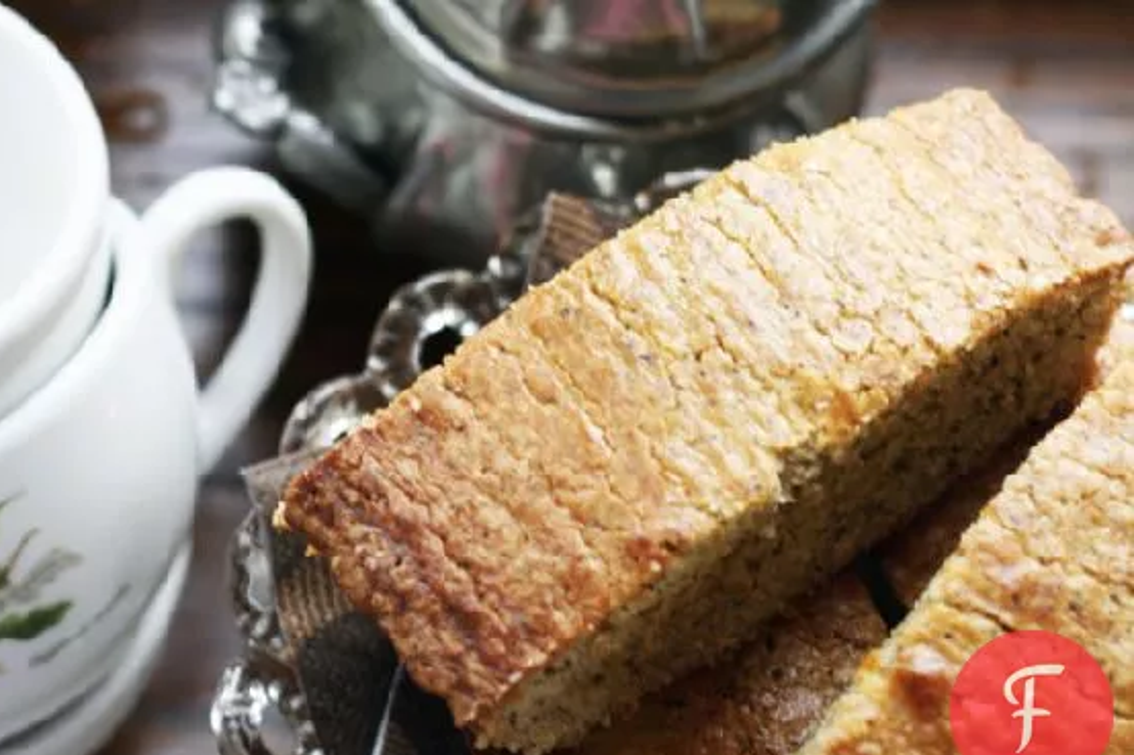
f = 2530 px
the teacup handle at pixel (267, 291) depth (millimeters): 420
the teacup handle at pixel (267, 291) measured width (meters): 0.023
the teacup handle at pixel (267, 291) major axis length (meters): 0.048
